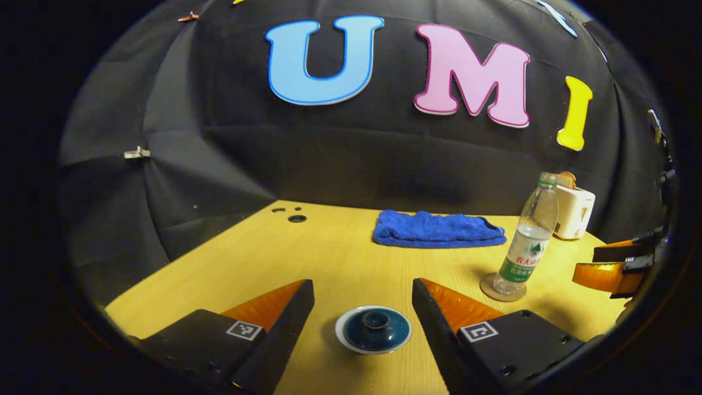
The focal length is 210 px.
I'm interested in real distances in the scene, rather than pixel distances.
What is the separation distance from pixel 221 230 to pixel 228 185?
0.206 metres

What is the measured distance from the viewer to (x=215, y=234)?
2.277ft

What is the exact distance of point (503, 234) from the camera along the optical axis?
42.3cm

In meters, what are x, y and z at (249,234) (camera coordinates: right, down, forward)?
(-0.268, 0.110, 0.499)

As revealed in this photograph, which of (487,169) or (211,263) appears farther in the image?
(487,169)

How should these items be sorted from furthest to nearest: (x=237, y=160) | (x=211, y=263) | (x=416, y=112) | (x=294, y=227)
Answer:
(x=237, y=160)
(x=294, y=227)
(x=416, y=112)
(x=211, y=263)

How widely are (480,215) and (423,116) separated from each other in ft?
1.381

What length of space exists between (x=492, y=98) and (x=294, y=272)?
0.681 m

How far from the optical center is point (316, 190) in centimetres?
67.3

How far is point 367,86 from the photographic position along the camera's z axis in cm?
47.3

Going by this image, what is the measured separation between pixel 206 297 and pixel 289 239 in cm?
27.2

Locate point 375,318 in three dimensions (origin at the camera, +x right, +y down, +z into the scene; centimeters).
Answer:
(2.2, 14.2, 18.0)

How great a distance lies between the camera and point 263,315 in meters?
0.089

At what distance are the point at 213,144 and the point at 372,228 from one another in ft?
2.089

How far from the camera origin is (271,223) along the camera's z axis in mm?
583

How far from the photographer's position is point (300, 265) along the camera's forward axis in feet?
1.272

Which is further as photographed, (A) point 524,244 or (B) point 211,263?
(B) point 211,263

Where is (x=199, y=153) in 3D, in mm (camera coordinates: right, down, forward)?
(-550, -172, 596)

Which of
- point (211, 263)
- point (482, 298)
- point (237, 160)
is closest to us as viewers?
point (482, 298)

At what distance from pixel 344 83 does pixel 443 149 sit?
1.112 ft

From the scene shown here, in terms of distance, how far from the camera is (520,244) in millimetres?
231

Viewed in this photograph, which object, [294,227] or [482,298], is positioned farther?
[294,227]

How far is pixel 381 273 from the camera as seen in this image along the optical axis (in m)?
0.369
